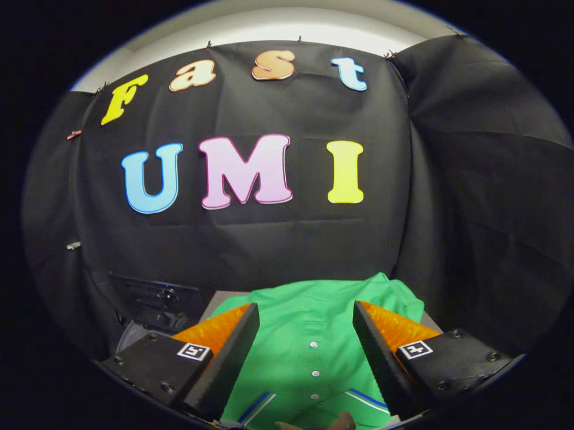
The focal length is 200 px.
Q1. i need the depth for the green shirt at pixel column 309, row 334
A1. approximately 196 mm

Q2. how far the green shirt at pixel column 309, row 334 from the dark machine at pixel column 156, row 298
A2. approximately 397 mm

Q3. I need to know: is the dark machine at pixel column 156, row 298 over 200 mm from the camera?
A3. yes

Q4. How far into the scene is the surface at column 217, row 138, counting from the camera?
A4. approximately 681 mm

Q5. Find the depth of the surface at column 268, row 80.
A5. approximately 654 mm

